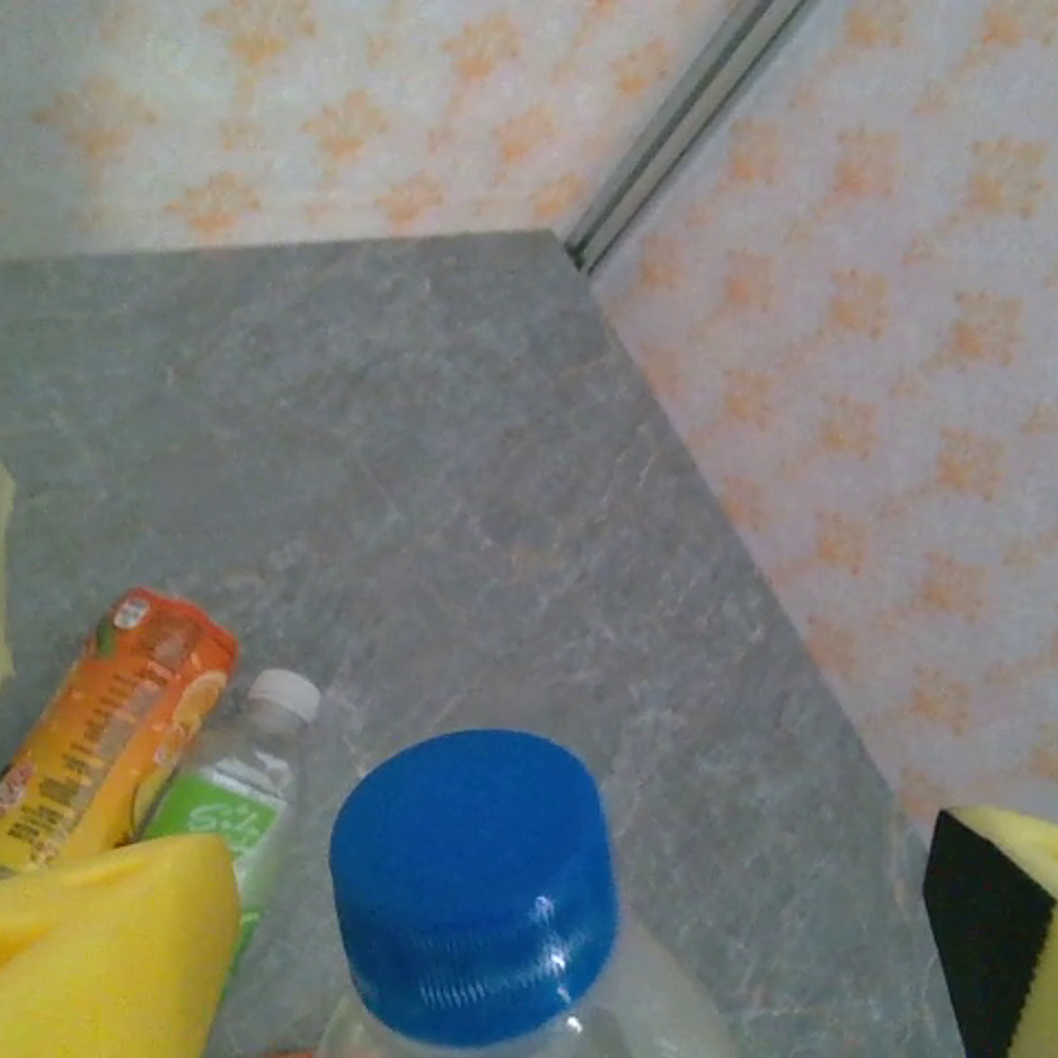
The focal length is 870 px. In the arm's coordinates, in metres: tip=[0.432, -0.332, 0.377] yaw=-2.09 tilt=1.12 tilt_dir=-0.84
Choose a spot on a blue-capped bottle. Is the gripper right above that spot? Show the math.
Blue-capped bottle: pixel (492, 942)
Spot straight below the gripper: (107, 1025)
Error right in the picture ≈ -0.014 m (measured parallel to the ground, though from here the point appears right of the landing spot)
Error up in the picture ≈ -0.010 m (measured parallel to the ground, though from here the point appears above the landing spot)
Picture right, in the arm's axes = (cos(yaw), sin(yaw)) = (cos(-2.09), sin(-2.09)) = (-0.496, -0.868)
Picture up, in the arm's axes = (-sin(yaw), cos(yaw)) = (0.868, -0.496)
Move = error right × picture right + error up × picture up = -0.014 × (-0.496, -0.868) + (-0.010) × (0.868, -0.496) = (-0.002, 0.017) m
New position = tip + move = (0.432, -0.332) + (-0.002, 0.017) = (0.430, -0.315) m
Length of the move = √((-0.002)² + 0.017²) = 0.017 m
Lined up (within 0.02 m)? 0.017 < 0.02, so yes
